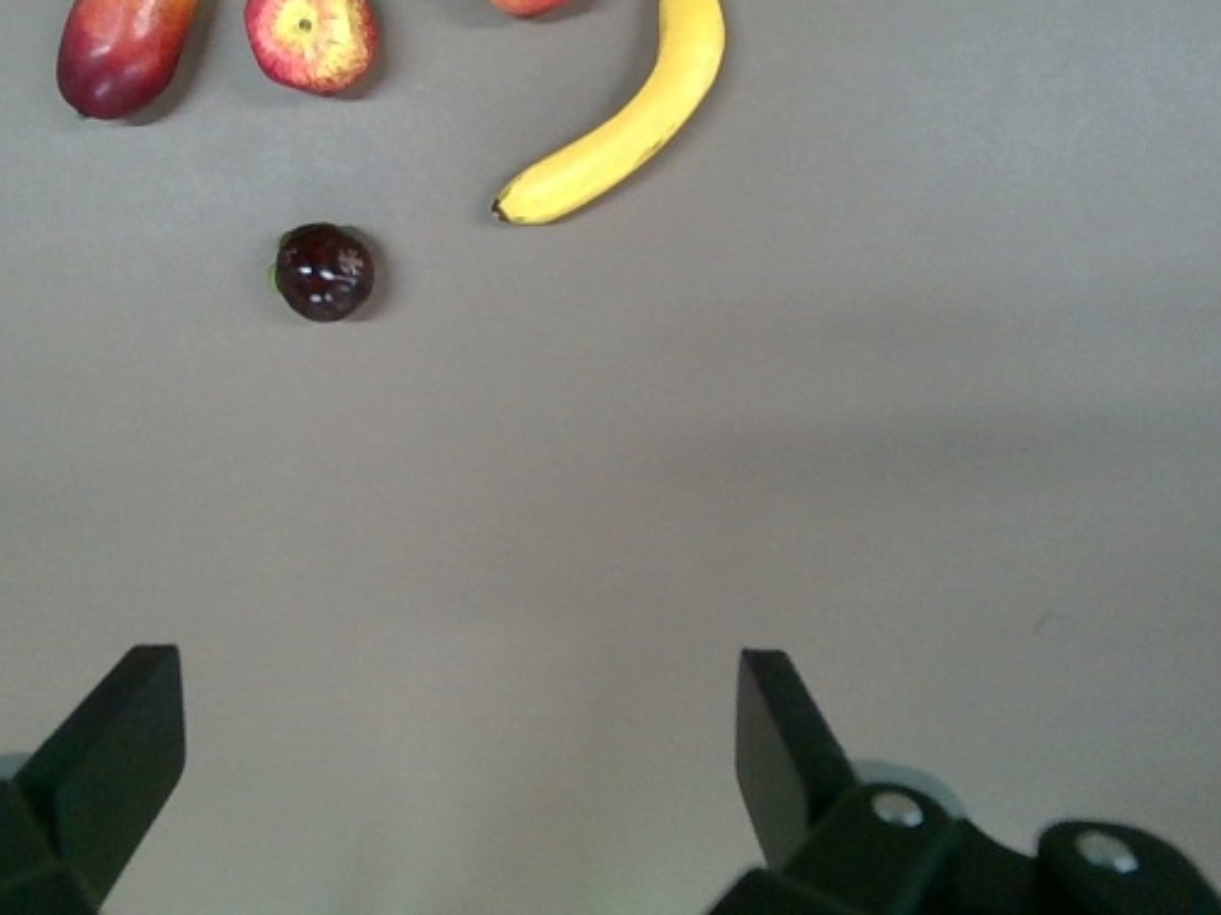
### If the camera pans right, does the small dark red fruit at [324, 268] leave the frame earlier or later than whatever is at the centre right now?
earlier

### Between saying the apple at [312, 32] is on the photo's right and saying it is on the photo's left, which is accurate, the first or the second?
the second

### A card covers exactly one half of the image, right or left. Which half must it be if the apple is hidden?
left

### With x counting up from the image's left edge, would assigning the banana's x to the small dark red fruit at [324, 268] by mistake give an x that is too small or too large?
too large

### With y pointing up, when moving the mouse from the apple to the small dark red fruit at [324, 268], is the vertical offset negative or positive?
negative

